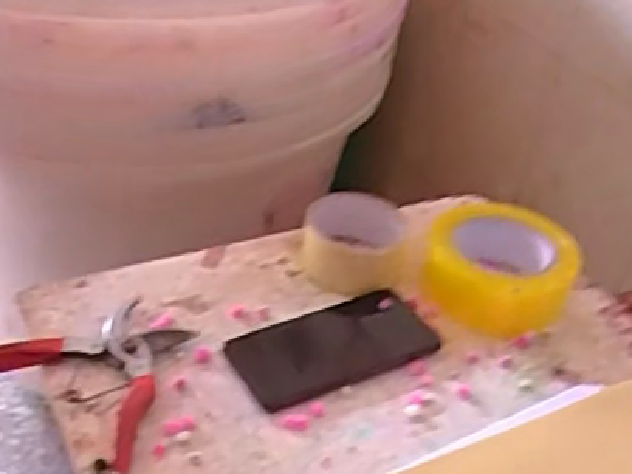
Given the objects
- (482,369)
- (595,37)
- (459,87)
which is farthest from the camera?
(459,87)

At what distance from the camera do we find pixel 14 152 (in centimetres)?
95.6

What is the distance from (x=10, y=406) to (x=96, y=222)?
53.2 centimetres

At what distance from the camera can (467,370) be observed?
0.709 m

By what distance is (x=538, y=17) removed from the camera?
137.6 cm

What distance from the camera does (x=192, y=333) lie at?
70.2 centimetres

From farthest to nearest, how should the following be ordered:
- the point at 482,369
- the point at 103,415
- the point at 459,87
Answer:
the point at 459,87 > the point at 482,369 > the point at 103,415

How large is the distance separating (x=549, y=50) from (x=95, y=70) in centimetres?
74.5

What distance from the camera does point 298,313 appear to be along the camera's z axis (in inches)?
28.92

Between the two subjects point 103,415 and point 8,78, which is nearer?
point 103,415

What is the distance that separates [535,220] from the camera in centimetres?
78.4

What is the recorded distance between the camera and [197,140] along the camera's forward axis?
975 mm

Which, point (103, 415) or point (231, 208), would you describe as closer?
point (103, 415)

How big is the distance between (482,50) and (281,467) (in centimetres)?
104.1

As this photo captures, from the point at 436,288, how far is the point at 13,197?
52.7cm

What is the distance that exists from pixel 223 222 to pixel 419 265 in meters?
0.371

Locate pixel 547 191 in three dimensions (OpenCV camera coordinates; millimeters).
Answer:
(341, -68, 1391)

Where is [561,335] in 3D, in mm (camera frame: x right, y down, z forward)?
(197, 80, 761)

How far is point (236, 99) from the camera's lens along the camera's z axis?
3.138 ft

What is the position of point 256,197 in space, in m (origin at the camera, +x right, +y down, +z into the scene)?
(-0.072, -0.047, 1.067)

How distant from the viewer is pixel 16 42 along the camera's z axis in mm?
882

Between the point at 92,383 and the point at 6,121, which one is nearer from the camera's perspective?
the point at 92,383

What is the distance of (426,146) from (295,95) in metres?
0.681
